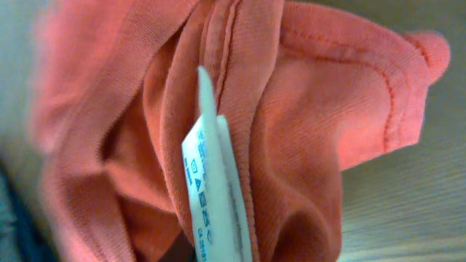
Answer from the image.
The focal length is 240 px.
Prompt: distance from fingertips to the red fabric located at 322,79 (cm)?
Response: 7.0 centimetres

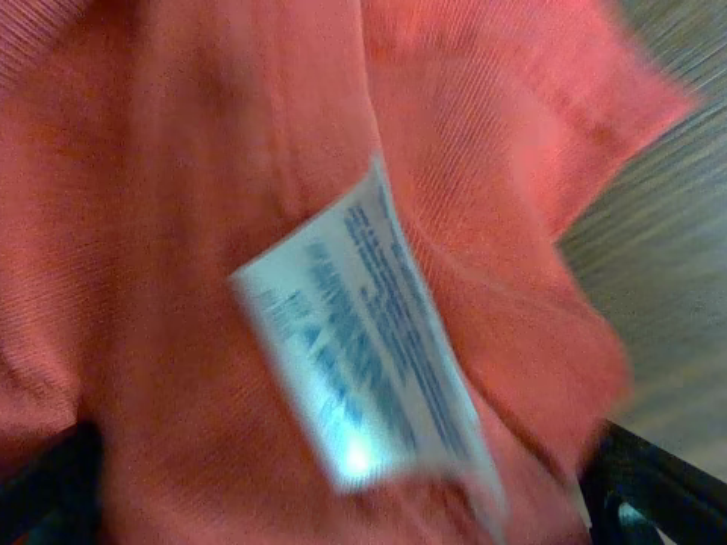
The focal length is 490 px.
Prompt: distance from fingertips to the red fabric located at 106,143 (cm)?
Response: 7.4 centimetres

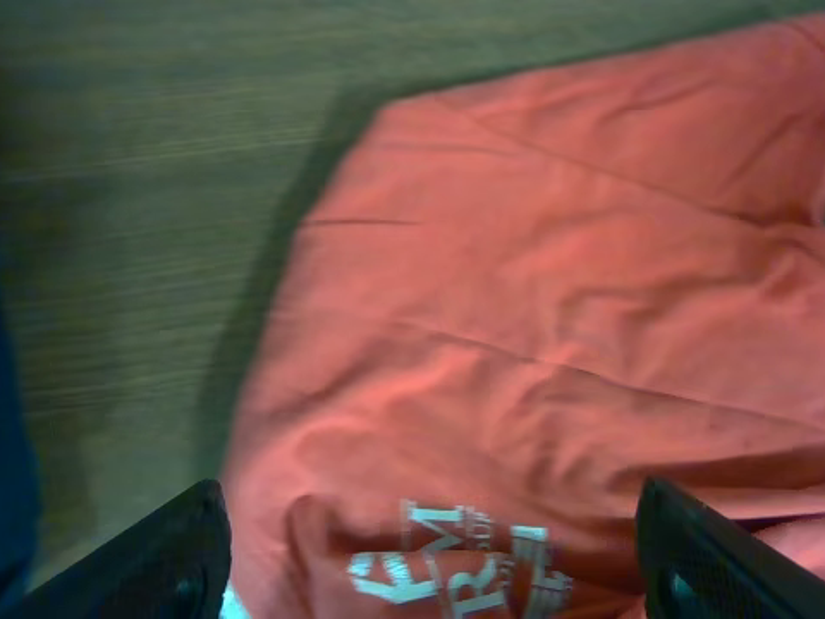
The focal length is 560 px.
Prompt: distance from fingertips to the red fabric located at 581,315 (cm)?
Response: 18.6 centimetres

